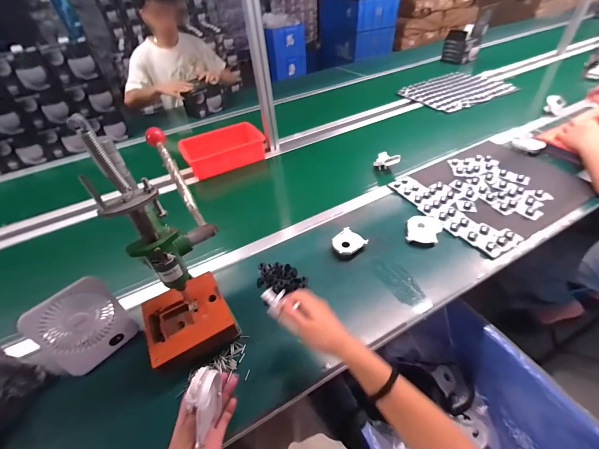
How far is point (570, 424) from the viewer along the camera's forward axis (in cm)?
56.5

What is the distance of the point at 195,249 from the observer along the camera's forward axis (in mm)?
1084

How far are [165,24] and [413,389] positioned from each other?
185.2cm

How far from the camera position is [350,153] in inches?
52.67

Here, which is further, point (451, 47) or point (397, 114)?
point (451, 47)

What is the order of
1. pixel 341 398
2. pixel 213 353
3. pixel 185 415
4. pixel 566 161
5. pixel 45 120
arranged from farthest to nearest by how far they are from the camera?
pixel 45 120
pixel 566 161
pixel 341 398
pixel 213 353
pixel 185 415

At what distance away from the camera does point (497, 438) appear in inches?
27.94

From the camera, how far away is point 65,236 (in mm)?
1023

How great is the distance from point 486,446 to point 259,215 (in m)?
1.065

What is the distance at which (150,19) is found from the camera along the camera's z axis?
138.0 cm

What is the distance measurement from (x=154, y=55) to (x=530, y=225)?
1815 millimetres

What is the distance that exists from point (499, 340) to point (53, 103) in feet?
5.991

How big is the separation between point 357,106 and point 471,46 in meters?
0.723

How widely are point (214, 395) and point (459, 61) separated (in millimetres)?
2169

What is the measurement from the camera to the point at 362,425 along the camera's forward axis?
0.568 metres

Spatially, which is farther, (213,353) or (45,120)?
(45,120)

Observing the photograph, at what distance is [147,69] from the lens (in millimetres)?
1490

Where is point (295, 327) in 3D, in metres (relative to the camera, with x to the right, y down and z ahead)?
(-0.006, 0.156, 0.419)

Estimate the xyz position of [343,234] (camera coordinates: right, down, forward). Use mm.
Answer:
(115, 26, 727)

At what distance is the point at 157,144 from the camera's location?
1.717 feet

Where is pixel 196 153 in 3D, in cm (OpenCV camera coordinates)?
(-40.0, -27.5, 107.2)

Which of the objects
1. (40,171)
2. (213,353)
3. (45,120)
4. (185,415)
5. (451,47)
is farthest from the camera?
(451,47)
